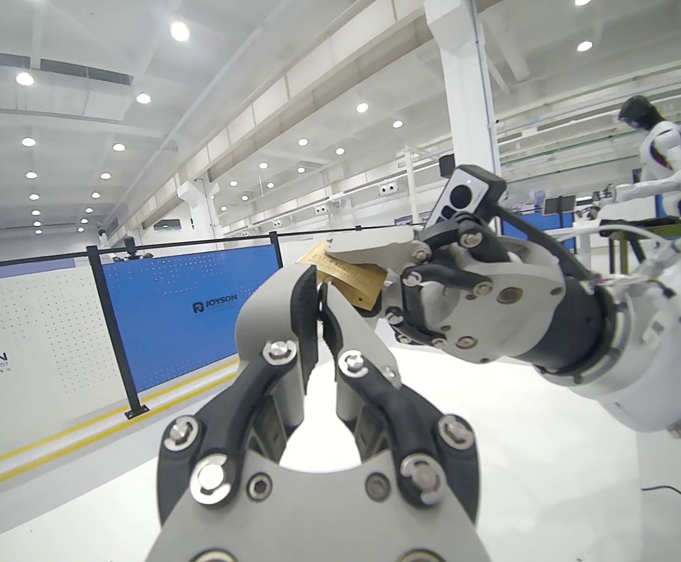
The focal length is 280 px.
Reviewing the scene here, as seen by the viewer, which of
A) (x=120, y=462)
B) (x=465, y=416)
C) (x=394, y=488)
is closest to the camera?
(x=394, y=488)

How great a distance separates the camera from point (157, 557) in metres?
0.046

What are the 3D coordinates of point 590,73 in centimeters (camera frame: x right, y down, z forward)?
(422.2, -350.3, 451.1)

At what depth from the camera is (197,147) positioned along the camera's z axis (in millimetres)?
5596

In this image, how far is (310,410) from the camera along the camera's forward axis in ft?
1.574

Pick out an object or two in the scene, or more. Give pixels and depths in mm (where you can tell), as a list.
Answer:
- brass padlock [348, 277]: 163 mm
- cord [680, 492]
- thin dark key [322, 314]: 132 mm

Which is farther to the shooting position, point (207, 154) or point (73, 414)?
point (207, 154)

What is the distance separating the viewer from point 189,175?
5.992 metres

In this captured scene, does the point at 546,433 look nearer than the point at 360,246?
No

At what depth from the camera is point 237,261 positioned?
2158 millimetres

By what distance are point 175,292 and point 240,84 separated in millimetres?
4358

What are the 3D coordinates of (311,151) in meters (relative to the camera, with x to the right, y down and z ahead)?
(-0.641, -2.900, 6.289)

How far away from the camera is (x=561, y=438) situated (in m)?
0.321

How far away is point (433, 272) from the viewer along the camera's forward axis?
15.5 centimetres

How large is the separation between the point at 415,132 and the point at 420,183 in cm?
102.7

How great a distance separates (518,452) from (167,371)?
206.7 centimetres

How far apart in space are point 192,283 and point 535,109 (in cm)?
634.5

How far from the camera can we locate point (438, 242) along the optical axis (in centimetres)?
16.3
